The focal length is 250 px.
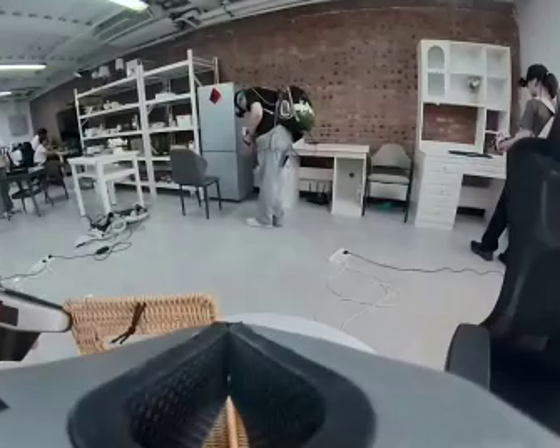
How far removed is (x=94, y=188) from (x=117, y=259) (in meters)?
3.363

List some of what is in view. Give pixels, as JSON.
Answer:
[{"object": "wicker box wall", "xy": [218, 438]}, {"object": "lid", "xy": [129, 320]}]

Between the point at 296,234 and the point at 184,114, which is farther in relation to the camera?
the point at 184,114

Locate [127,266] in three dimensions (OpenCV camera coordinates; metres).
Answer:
(-1.221, 0.370, 1.809)

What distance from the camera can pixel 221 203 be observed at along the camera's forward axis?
3.323m

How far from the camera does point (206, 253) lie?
208.0 cm

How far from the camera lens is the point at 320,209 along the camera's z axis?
10.106 feet

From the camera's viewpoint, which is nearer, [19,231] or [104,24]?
[19,231]

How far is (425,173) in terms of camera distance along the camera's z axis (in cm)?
238.5

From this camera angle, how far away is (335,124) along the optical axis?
3.098 m

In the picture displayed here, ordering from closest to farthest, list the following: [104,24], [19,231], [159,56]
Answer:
[19,231] → [104,24] → [159,56]

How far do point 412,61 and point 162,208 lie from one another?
3614mm

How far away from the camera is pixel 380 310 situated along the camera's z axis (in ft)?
4.875

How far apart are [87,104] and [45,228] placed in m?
3.213

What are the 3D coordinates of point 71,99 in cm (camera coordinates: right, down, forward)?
(-464.0, -283.5, 408.2)

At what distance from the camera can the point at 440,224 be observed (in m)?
2.510

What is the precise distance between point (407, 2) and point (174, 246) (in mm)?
3744

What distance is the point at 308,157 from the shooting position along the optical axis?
328.9 centimetres
